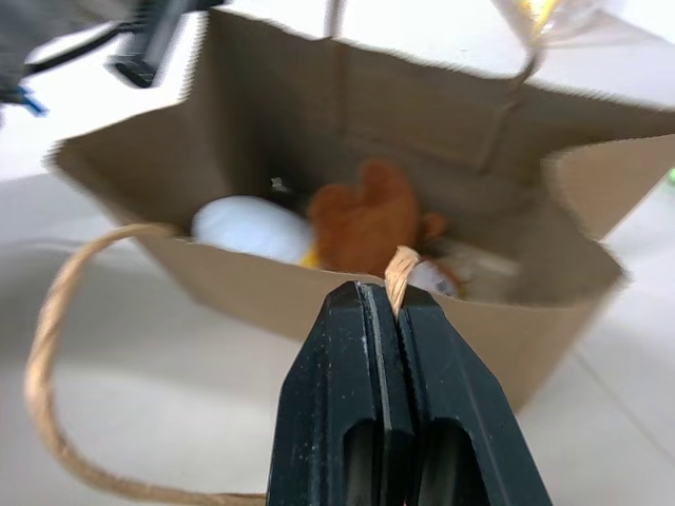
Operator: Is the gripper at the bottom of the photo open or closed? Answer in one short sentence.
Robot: The gripper is closed, pinching a twisted handle.
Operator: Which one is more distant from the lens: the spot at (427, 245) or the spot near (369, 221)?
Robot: I think the spot at (427, 245).
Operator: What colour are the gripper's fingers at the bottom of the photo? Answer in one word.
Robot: Black
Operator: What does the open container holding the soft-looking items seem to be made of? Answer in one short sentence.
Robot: It seems to be made of paper.
